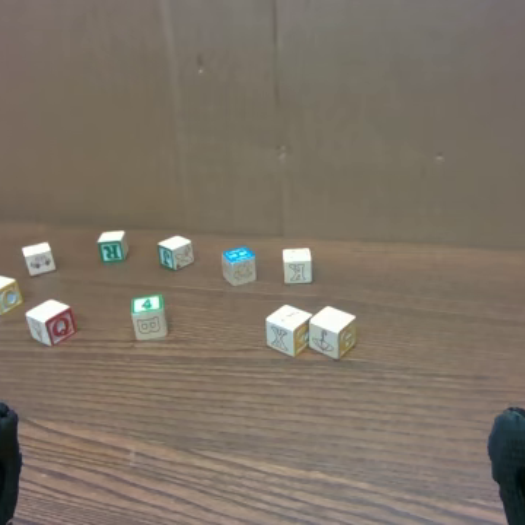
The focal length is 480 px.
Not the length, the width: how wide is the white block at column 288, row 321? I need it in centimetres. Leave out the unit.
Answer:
4.0
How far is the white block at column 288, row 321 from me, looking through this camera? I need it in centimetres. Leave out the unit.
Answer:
40.8
